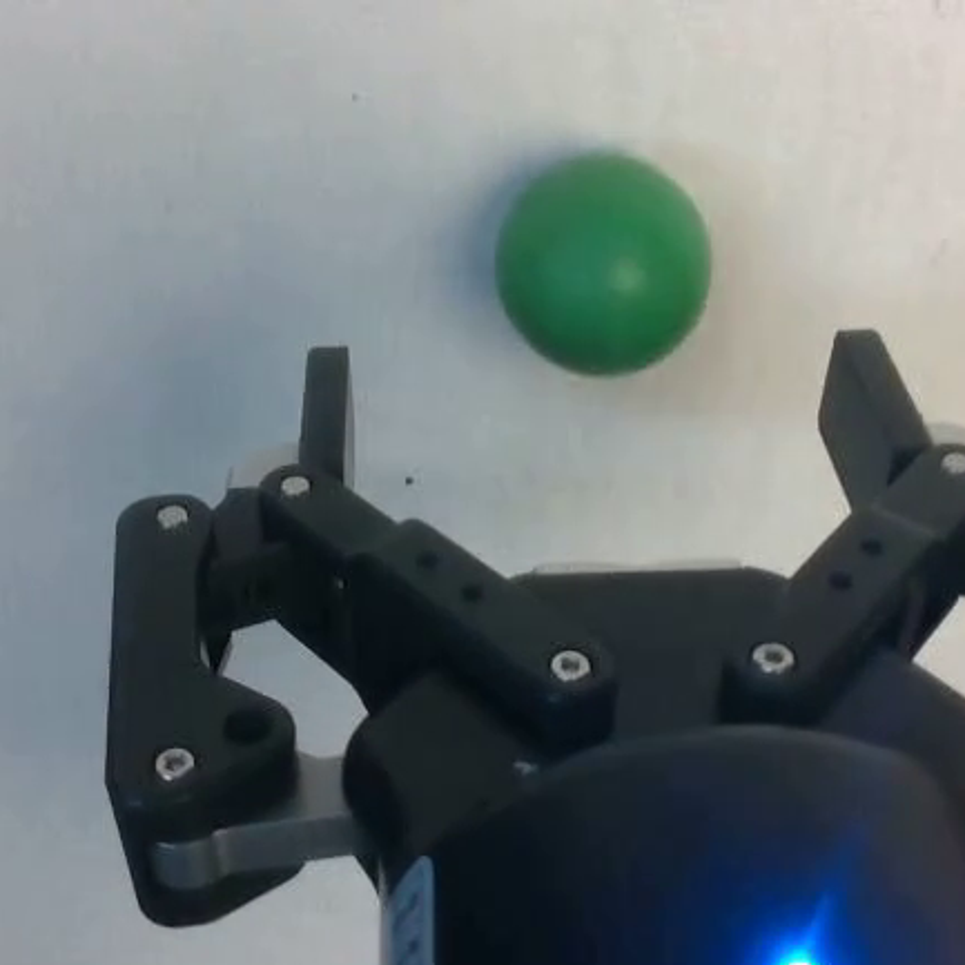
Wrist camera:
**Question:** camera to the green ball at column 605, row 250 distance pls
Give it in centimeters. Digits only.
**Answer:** 25.7

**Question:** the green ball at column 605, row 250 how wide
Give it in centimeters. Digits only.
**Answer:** 4.1

